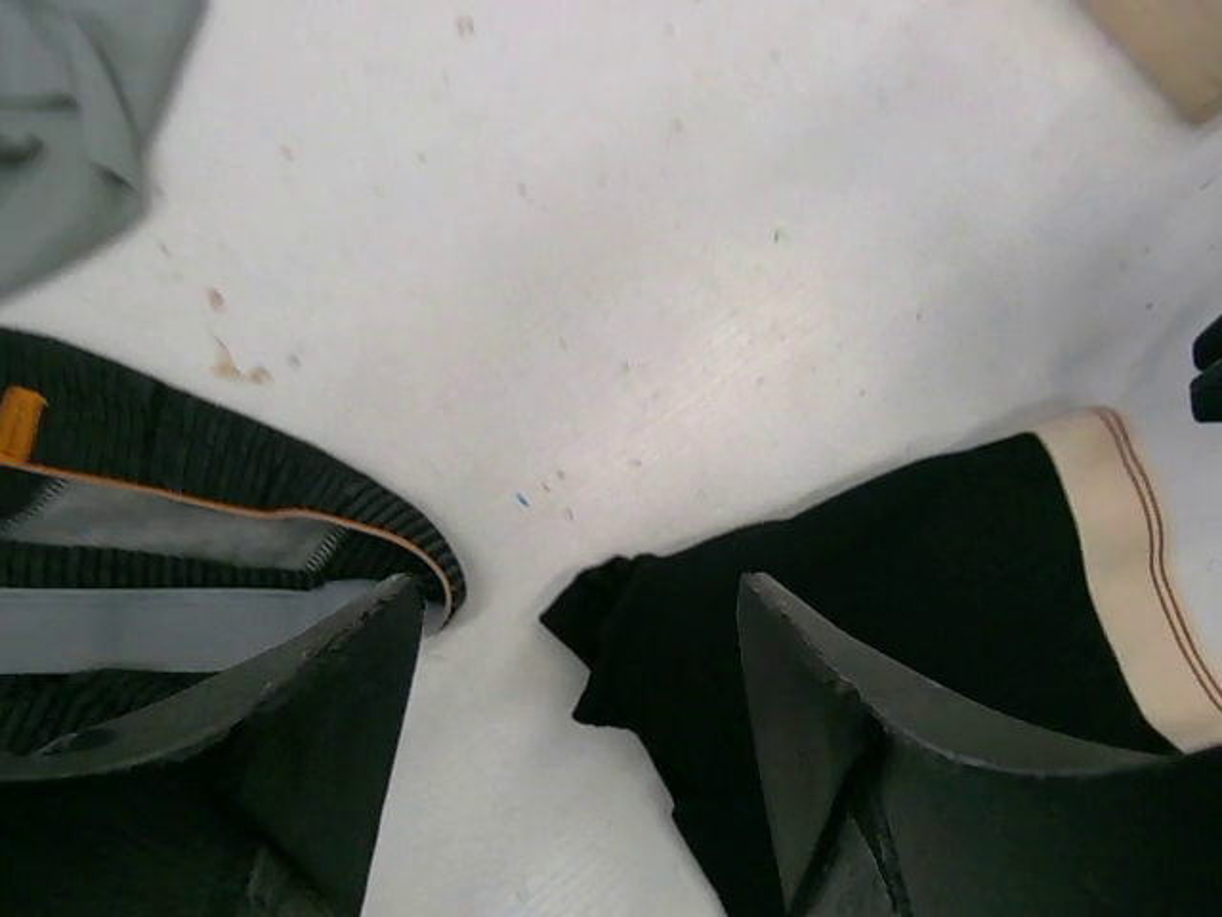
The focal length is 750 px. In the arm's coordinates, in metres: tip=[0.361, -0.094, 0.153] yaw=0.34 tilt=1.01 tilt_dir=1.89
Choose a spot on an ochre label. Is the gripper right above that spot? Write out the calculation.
Ochre label: at (23, 405)
Spot straight below the gripper: (582, 588)
Gap right in the picture ≈ -0.216 m
Gap up in the picture ≈ 0.067 m
Picture right, in the arm's axes = (cos(yaw), sin(yaw)) = (cos(0.34), sin(0.34)) = (0.943, 0.333)
Picture up, in the arm's axes = (-sin(yaw), cos(yaw)) = (-0.333, 0.943)
Move = gap right * picture right + gap up * picture up = -0.216 * (0.943, 0.333) + 0.067 * (-0.333, 0.943) = (-0.226, -0.009) m
Target = tip + move = (0.361, -0.094) + (-0.226, -0.009) = (0.135, -0.103) m
Distance to move = sqrt((-0.226)^2 + (-0.009)^2) = 0.226 m
Lined up (within 0.02 m)? 0.226 >= 0.02, so no
